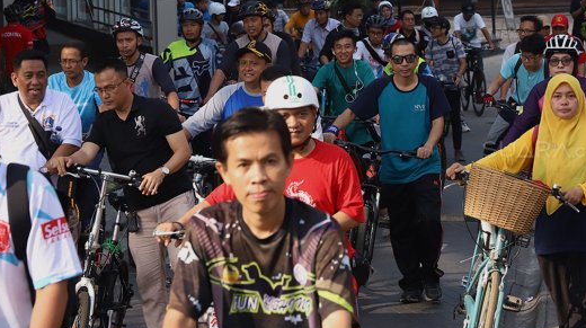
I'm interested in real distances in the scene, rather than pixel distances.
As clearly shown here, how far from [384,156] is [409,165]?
0.24m

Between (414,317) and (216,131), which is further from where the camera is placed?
(414,317)

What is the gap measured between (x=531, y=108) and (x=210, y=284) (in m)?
4.88

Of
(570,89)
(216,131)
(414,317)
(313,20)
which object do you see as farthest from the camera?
(313,20)

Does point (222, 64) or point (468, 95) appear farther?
point (468, 95)

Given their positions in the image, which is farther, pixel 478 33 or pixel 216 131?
pixel 478 33

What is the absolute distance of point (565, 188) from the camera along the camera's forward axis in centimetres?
712

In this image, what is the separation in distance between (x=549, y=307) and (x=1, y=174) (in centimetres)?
600

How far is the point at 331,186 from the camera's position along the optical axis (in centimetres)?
610

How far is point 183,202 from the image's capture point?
8229 mm

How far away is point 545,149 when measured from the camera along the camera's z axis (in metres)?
7.20

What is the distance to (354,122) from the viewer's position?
11.6 meters

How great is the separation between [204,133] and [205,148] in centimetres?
12

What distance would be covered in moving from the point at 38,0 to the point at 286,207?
15960mm

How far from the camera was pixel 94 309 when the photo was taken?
778cm

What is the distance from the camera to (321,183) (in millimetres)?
6082

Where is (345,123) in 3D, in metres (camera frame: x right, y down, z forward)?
(0.35, -0.27, 9.48)

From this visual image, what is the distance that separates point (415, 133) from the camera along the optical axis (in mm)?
9551

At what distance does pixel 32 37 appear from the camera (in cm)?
1733

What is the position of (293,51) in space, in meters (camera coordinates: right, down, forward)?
(0.01, -1.08, 13.58)

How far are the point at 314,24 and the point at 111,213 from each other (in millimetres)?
7000

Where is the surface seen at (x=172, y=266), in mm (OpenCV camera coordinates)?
(-701, 599, 8255)

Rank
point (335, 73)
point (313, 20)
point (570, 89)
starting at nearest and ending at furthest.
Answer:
point (570, 89)
point (335, 73)
point (313, 20)
